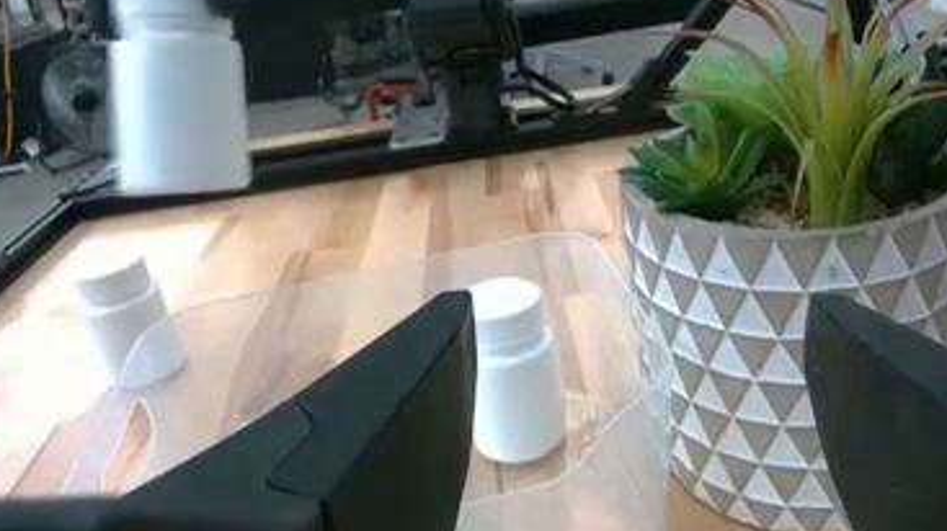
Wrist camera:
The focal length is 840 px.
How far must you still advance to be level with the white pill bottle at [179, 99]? roughly 164 mm
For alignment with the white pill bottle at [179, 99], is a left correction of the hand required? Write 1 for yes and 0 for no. 1
